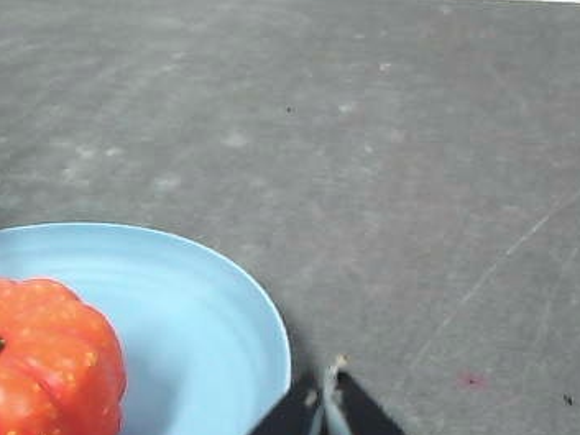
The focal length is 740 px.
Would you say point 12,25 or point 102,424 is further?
point 12,25

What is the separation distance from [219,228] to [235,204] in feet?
0.082

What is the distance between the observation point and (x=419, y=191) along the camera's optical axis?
0.413m

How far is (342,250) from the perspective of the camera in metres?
0.368

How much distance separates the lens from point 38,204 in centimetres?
41.3

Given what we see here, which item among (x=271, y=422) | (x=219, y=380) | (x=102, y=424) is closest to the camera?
(x=271, y=422)

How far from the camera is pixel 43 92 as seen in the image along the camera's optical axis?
542 mm

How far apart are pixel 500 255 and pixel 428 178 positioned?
0.081 metres

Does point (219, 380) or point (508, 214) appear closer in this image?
point (219, 380)

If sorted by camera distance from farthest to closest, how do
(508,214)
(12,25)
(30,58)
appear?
1. (12,25)
2. (30,58)
3. (508,214)

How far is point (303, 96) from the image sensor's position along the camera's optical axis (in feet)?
1.739

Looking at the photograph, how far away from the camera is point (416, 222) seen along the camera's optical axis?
1.270 feet

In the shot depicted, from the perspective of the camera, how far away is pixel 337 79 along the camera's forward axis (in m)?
0.553

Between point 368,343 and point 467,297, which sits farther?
point 467,297

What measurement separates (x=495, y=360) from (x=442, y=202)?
12.3 cm

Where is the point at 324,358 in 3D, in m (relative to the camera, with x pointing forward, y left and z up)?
(0.304, -0.014, -0.059)

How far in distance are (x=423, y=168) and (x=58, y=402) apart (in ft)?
0.892

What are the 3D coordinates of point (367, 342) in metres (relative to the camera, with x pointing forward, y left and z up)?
(0.311, -0.033, -0.053)

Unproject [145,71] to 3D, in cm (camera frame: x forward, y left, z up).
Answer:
(57.6, 11.0, 11.1)

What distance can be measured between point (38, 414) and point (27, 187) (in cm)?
23.5

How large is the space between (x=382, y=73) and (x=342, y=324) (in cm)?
29.2

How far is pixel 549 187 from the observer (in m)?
0.412

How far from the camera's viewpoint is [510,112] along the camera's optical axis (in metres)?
0.497
